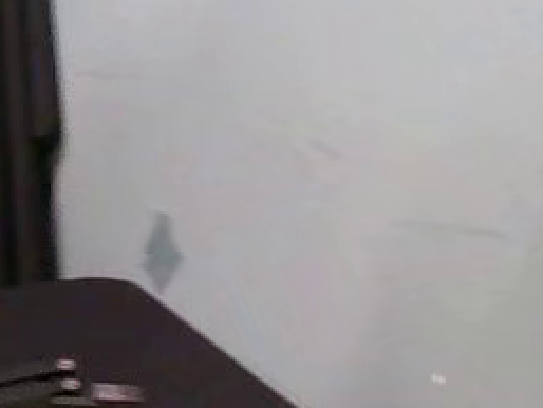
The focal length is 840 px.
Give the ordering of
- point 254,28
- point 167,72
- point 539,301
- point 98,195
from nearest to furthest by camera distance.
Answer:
point 539,301 → point 254,28 → point 167,72 → point 98,195

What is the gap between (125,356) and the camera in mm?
637

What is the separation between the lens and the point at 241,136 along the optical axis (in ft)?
2.03

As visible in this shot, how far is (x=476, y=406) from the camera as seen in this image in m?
0.45

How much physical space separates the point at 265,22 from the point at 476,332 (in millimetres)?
258

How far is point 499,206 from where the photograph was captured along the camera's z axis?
1.419 ft

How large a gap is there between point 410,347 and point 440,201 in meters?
0.09

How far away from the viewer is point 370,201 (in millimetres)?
510

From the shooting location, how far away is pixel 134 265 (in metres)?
0.79

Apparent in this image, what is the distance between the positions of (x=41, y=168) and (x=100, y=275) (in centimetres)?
14.1

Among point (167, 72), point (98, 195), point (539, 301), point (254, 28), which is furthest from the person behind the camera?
point (98, 195)

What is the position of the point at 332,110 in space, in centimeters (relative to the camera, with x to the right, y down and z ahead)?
(3.7, -5.6, 53.3)

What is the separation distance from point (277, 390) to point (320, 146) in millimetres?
186

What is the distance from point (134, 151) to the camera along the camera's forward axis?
2.518 ft

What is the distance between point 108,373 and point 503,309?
1.006 ft

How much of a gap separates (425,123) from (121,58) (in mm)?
381

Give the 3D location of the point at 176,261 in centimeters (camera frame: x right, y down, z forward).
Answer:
(-8.3, 5.0, 72.3)

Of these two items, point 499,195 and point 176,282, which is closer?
point 499,195

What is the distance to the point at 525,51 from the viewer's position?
41.5 centimetres

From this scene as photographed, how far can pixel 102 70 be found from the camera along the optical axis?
0.81 metres

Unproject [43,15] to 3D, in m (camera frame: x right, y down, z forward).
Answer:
(-0.237, -0.193, 0.882)

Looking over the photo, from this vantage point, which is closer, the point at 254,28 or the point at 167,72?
the point at 254,28

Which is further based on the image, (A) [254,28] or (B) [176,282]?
(B) [176,282]
